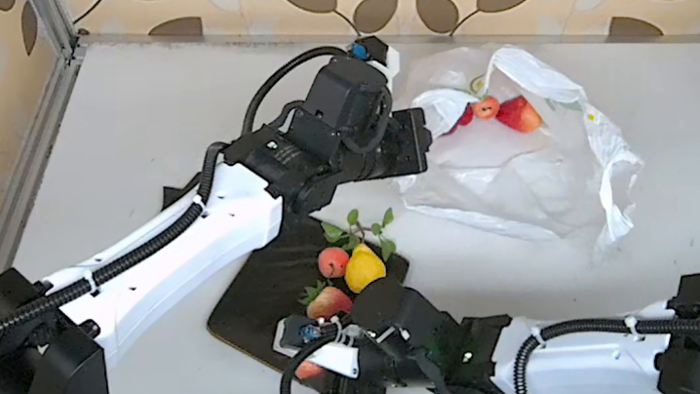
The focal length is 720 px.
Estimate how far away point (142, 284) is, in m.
0.479
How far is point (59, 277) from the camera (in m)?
0.474
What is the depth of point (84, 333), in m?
0.443
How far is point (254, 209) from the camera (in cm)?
55.1
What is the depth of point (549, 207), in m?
1.012
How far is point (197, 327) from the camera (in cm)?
90.4
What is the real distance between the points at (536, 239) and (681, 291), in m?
0.359
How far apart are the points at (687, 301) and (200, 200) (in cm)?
35.9
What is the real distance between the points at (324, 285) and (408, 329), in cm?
27.0
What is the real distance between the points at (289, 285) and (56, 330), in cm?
48.1
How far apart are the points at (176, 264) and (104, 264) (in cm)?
4.7
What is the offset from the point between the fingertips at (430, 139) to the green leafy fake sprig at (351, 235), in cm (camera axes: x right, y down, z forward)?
-9.2, 13.4, 14.9
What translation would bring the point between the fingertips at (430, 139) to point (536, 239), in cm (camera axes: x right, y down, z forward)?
13.5, 12.3, 5.6
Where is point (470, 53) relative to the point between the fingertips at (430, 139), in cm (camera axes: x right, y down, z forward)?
7.1, -11.3, 17.1
